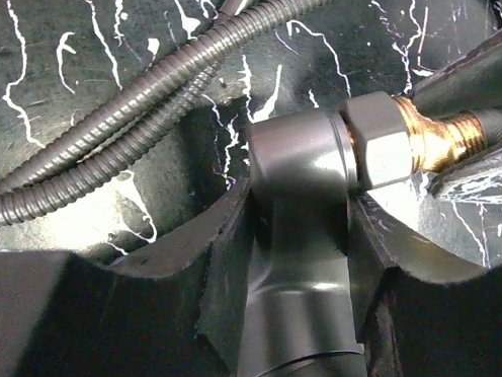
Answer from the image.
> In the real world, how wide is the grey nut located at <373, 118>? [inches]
0.6 inches
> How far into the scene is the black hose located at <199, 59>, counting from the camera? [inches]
6.9 inches
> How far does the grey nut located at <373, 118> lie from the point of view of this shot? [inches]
4.4 inches
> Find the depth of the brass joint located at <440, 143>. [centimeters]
11.9 centimeters
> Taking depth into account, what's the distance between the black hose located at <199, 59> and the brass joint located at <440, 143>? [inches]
4.3 inches
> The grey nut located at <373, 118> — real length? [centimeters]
2.7 centimeters
